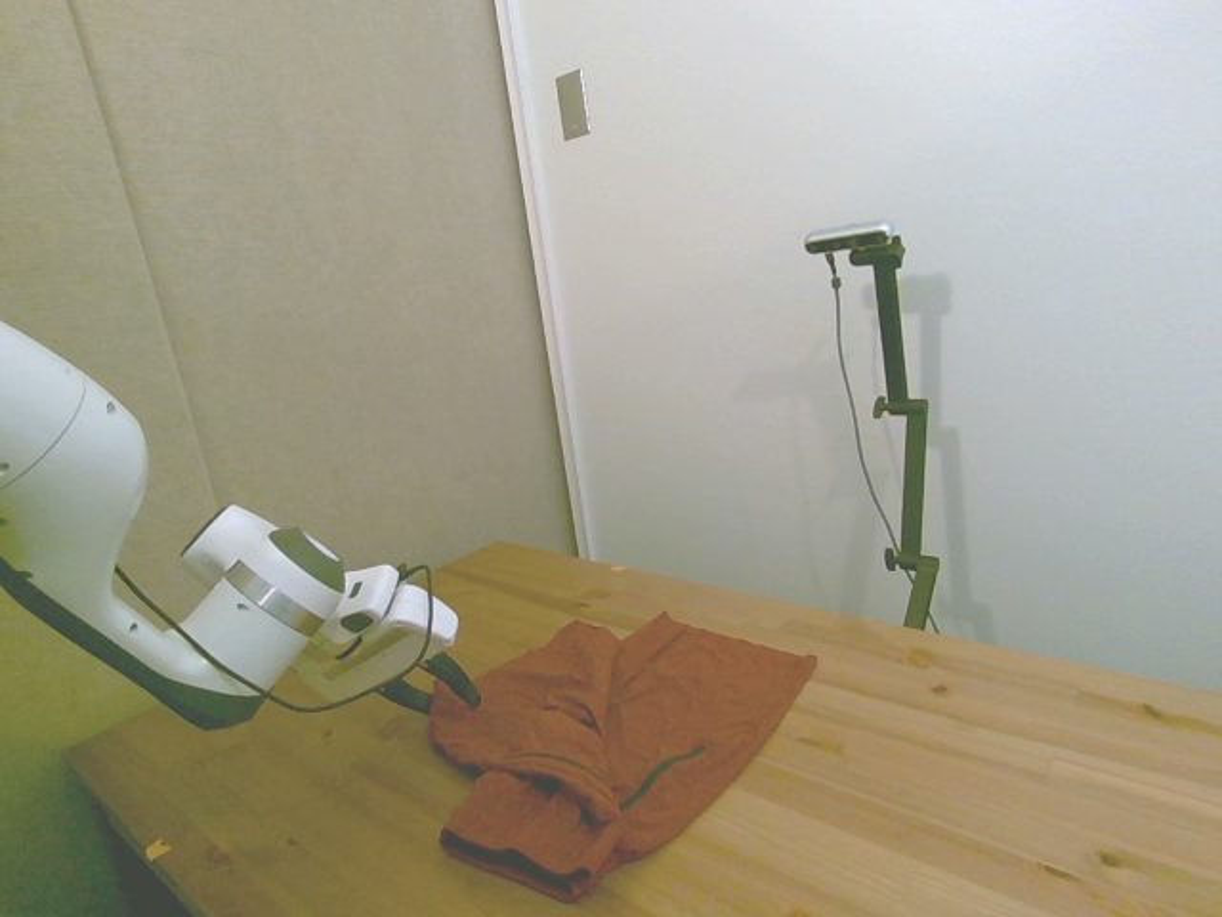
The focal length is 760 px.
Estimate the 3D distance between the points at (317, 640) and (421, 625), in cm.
10.3
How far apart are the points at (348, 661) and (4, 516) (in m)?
0.40
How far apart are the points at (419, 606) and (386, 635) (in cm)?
5.2
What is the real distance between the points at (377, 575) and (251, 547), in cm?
13.9
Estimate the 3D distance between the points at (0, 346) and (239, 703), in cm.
34.1
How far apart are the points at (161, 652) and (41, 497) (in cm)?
17.5
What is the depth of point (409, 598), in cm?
77.6
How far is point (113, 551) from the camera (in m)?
0.53
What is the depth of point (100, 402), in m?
0.50
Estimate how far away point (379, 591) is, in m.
0.76
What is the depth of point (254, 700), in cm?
65.5
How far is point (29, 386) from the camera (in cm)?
45.2
